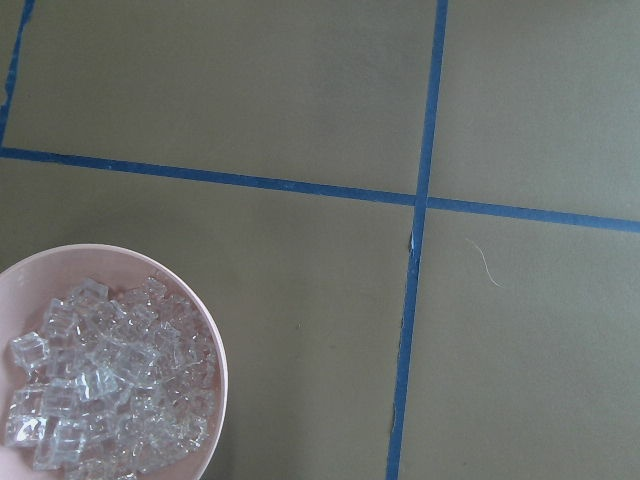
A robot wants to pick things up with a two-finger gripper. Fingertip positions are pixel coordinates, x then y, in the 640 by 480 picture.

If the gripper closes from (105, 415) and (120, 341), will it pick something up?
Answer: Yes

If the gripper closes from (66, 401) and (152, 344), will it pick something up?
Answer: Yes

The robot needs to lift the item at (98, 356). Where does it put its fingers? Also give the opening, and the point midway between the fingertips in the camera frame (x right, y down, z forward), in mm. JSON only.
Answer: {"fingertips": [[72, 391], [150, 359]], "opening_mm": 64, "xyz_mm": [-163, 106, 360]}

